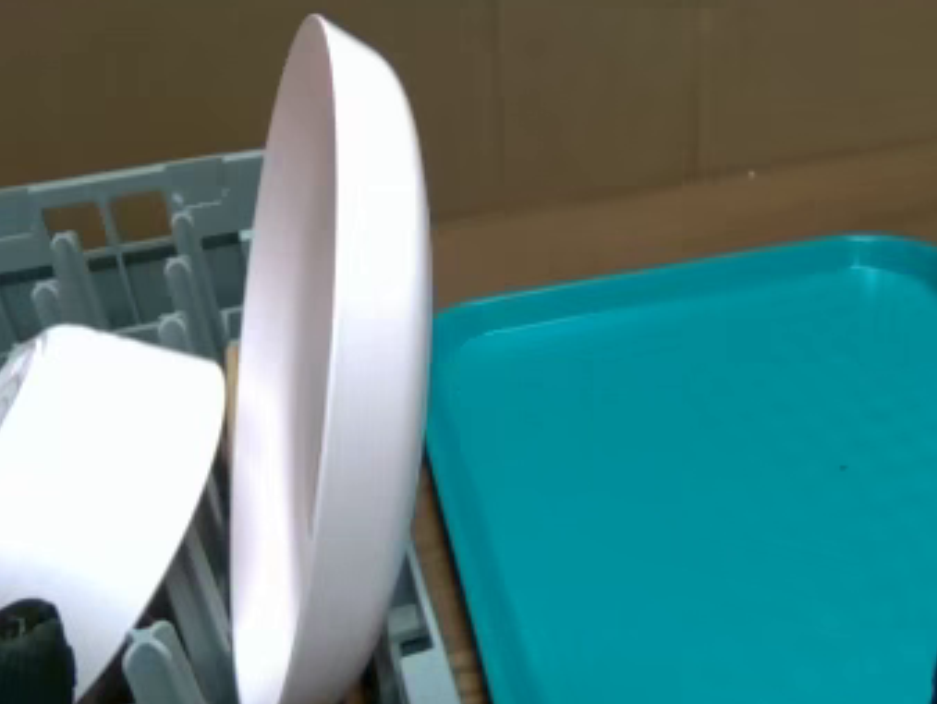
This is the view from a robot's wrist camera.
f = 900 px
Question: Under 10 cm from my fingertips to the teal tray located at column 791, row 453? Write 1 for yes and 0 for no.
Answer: 0

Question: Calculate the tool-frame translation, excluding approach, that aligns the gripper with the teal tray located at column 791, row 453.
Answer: 11.9 cm right, then 13.9 cm down

